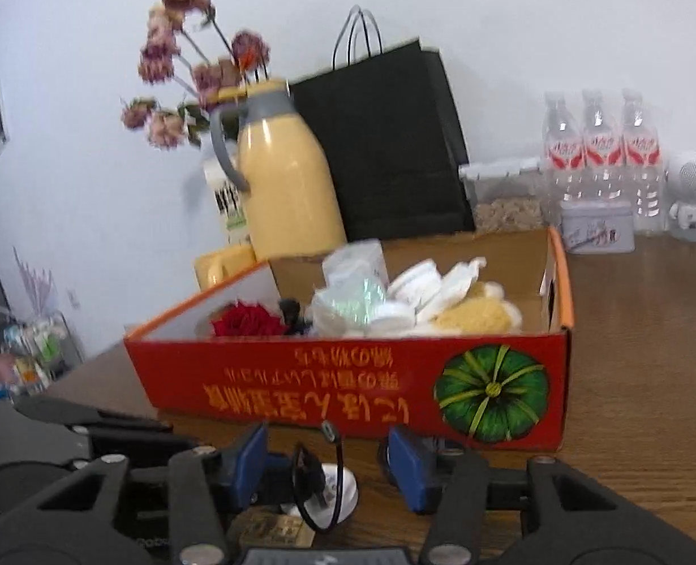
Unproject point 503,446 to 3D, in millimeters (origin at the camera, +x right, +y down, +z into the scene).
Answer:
(85, 86, 204)

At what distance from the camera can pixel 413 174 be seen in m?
0.620

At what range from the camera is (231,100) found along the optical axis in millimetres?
564

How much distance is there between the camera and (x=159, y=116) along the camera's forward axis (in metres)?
0.664

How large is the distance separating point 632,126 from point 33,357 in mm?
2113

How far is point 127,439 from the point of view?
17.3 centimetres

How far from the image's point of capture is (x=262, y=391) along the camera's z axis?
0.864 ft

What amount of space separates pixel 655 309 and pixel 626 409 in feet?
0.545

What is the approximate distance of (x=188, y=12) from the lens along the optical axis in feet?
1.658

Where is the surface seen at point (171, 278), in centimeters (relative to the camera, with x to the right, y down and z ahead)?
(-51.5, -2.0, 116.0)

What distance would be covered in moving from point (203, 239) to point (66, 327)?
1.134 metres

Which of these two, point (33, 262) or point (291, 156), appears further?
point (33, 262)

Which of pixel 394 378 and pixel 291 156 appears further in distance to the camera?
pixel 291 156

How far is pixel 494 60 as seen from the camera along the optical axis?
59.7cm

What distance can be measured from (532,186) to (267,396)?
44.5 centimetres

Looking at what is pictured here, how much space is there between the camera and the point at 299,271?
501 mm

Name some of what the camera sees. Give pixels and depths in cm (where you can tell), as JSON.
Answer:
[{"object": "red box", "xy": [355, 383], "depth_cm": 22.9}, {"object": "table", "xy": [666, 378], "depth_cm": 22.0}, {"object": "black cable", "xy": [340, 482]}]

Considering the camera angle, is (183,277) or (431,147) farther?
(183,277)
